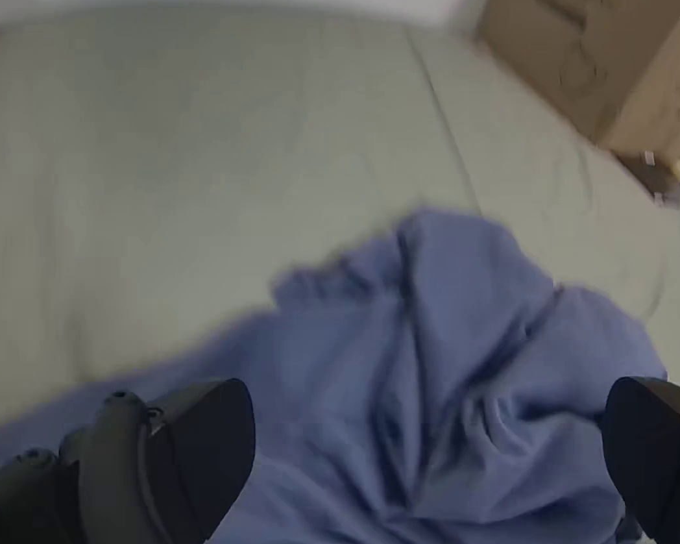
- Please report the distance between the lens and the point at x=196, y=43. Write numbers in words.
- Fifty-two centimetres
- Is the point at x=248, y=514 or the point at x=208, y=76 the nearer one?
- The point at x=248, y=514
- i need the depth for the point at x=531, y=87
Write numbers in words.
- Seventy-two centimetres
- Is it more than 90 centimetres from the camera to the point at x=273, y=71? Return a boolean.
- False
